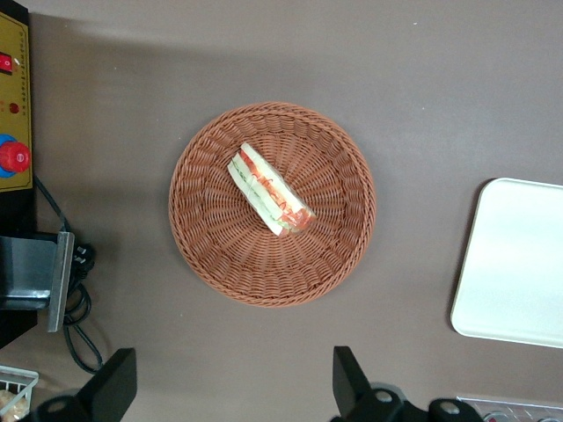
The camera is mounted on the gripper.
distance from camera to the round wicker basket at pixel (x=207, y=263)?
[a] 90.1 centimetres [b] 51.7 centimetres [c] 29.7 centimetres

b

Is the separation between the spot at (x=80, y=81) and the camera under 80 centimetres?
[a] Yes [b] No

a

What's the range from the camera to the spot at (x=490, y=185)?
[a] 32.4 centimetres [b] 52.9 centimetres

b

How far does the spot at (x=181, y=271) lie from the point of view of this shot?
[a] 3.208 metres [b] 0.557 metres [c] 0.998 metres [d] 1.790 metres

b

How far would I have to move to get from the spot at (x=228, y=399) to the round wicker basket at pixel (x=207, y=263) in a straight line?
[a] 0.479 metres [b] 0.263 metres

b

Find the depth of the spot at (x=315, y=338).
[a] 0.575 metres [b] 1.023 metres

a

